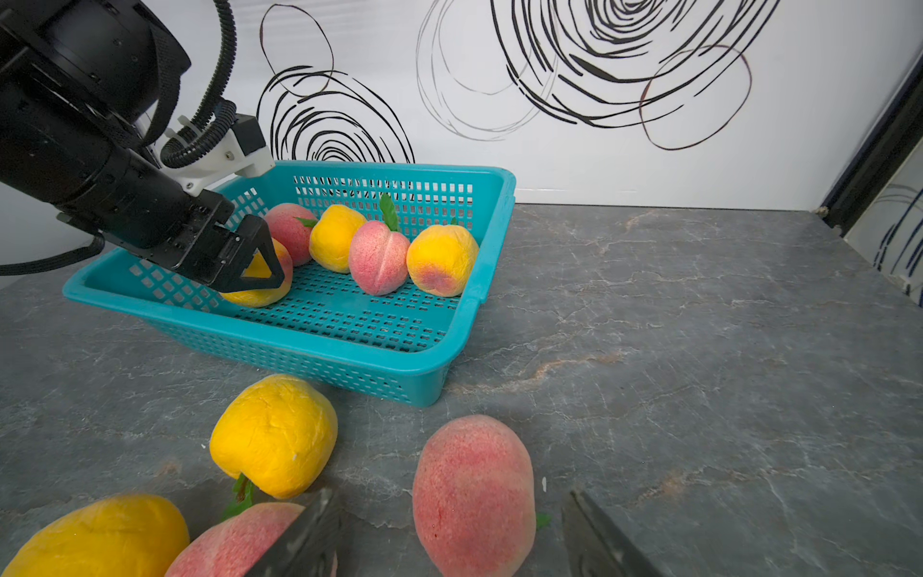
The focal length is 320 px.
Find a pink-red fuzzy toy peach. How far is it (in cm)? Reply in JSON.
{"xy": [472, 482], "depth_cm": 17.0}
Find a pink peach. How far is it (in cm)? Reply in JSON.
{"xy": [286, 229], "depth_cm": 39.3}
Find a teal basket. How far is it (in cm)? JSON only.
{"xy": [322, 317], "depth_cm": 36.5}
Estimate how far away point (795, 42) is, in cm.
37.4
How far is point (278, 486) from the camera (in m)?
0.202
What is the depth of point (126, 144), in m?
0.215
